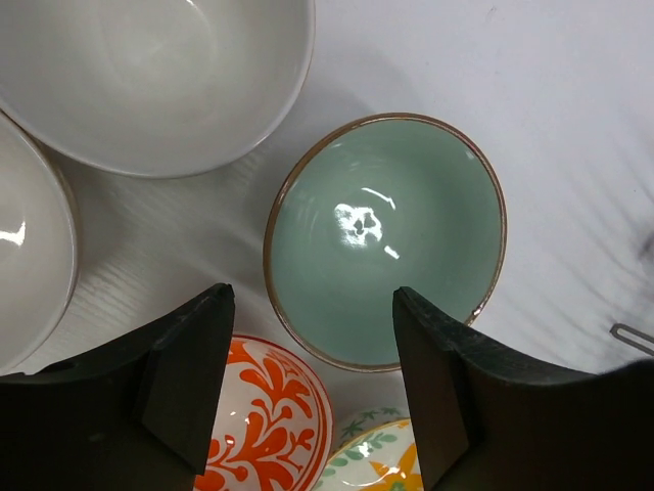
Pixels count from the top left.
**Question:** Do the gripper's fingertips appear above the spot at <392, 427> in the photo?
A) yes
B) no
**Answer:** A) yes

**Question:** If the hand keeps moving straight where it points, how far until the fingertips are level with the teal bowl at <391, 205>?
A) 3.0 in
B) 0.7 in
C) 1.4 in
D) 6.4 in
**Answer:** A) 3.0 in

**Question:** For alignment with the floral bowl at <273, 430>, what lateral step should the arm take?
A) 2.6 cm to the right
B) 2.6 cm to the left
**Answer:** B) 2.6 cm to the left

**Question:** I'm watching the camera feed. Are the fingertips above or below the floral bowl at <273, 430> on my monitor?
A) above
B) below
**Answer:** A) above

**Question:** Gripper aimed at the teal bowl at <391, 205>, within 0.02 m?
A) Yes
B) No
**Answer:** B) No

